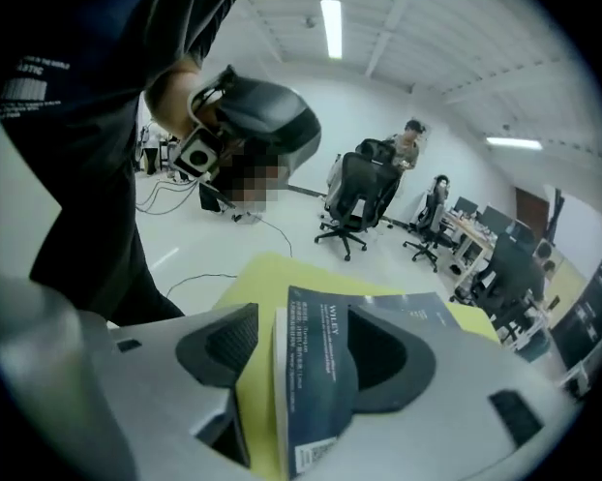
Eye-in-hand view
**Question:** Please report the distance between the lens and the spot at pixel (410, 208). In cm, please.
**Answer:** 278.1cm

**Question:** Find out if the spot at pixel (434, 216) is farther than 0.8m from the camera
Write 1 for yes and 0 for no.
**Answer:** 1

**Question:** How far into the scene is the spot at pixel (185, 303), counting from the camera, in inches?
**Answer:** 31.8in

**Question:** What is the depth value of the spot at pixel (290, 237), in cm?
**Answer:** 171.6cm

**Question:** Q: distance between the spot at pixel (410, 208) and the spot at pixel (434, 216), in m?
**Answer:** 1.398m

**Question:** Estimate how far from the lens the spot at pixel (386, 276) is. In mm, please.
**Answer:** 1485mm

